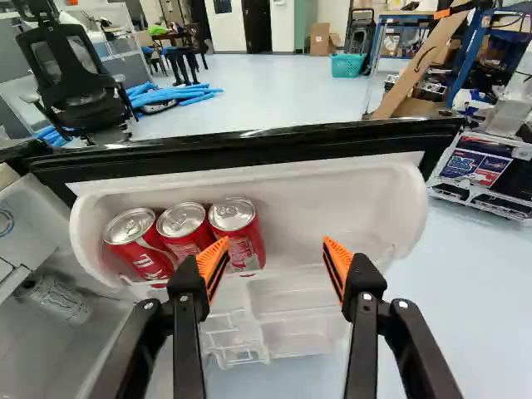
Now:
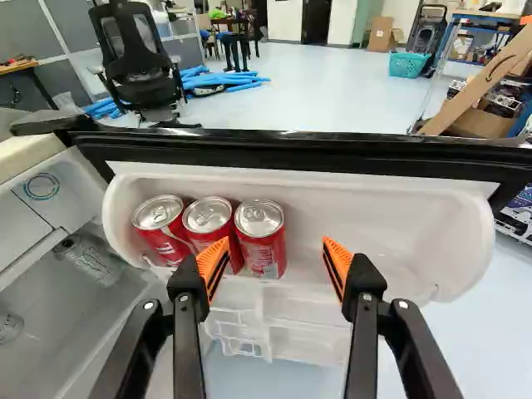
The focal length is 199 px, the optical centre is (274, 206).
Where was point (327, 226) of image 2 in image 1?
[297, 212]
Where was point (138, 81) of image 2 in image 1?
[80, 105]
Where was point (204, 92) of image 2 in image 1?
[155, 109]
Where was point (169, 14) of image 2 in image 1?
[106, 33]
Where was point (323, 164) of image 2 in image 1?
[281, 155]
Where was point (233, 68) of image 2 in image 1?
[182, 82]
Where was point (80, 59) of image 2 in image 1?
[10, 89]
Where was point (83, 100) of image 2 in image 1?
[20, 132]
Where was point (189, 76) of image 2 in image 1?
[137, 94]
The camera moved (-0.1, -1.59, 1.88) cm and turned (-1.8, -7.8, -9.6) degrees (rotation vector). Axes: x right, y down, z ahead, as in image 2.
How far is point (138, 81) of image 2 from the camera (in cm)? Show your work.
Match in image 1: (80, 105)
Lens distortion: small
Without the rotation = (80, 105) rotated by (1.8, 7.8, 9.6) degrees = (141, 82)
Disparity in x = 141 − 138 = 3 px, too small to triangulate
Estimated depth ≈ 148.1 cm
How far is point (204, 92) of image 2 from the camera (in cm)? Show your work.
Match in image 1: (155, 109)
Lens distortion: small
Without the rotation = (155, 109) rotated by (1.8, 7.8, 9.6) degrees = (204, 92)
Disparity in x = 204 − 204 = 0 px, too small to triangulate
Estimated depth ≈ 274.3 cm
